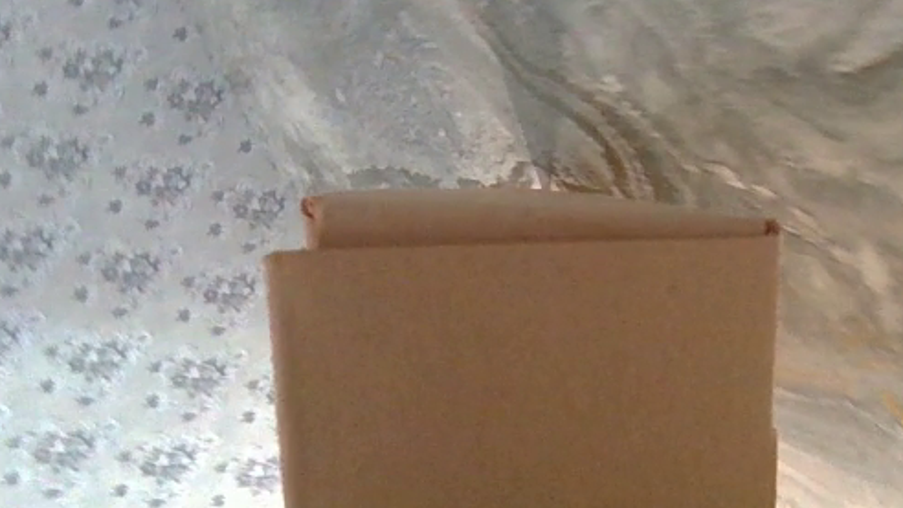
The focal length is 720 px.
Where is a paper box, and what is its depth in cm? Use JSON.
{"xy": [523, 376], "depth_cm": 5.8}
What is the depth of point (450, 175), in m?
0.265
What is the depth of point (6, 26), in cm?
62.1
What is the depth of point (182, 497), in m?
0.685
